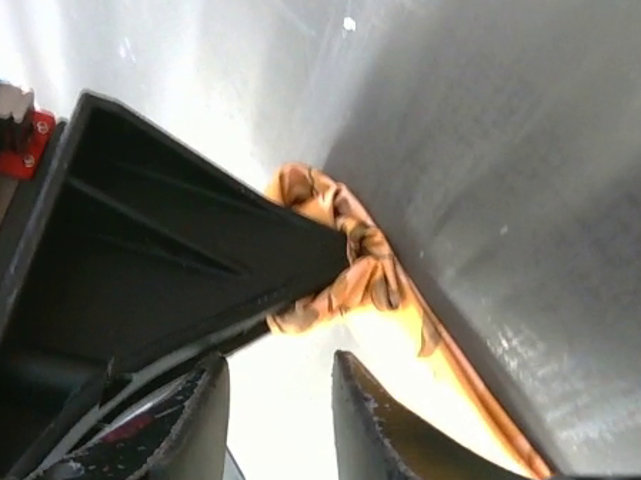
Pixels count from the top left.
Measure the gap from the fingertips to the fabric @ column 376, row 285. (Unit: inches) 1.3
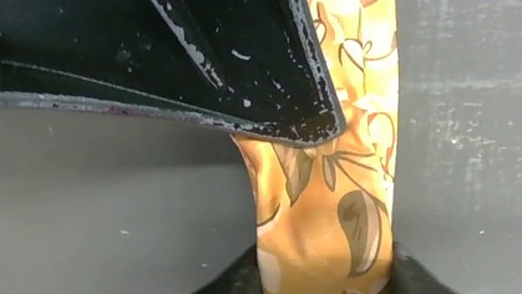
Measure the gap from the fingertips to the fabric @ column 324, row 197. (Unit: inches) 1.2
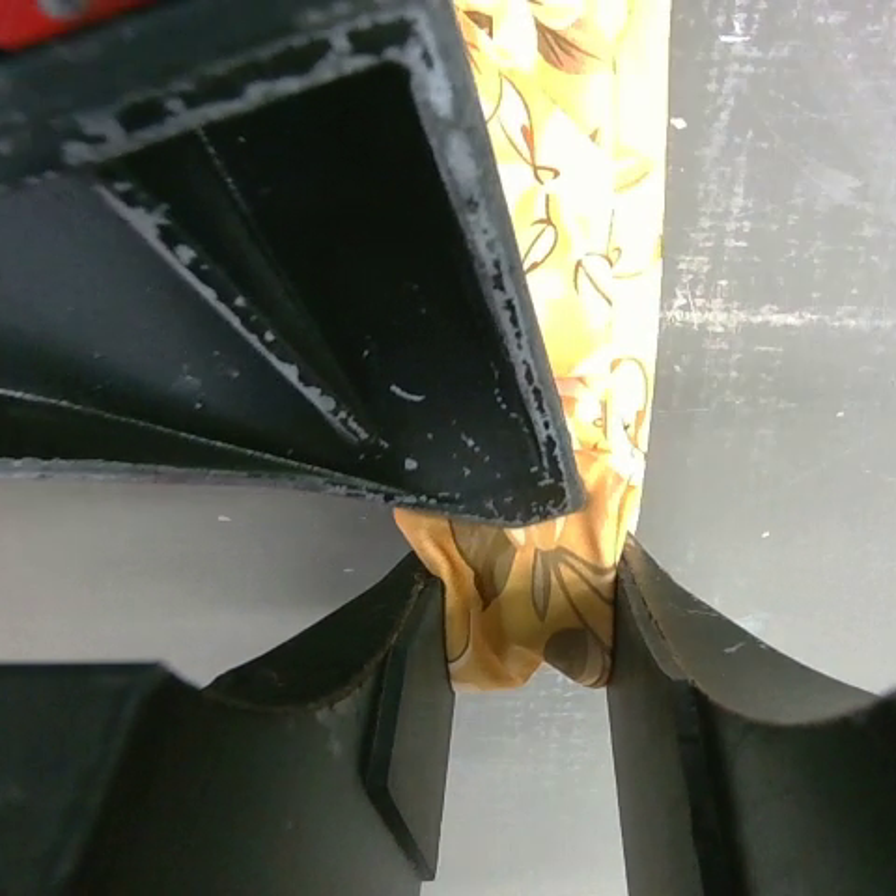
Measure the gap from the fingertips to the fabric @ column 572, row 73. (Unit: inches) 3.4
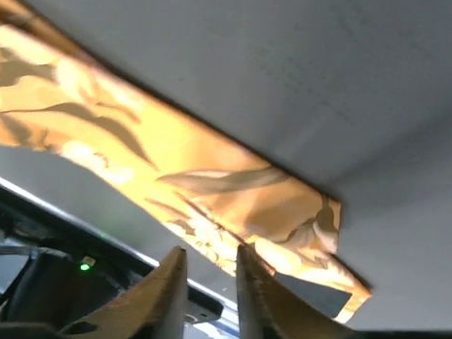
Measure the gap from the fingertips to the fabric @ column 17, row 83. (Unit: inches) 3.5
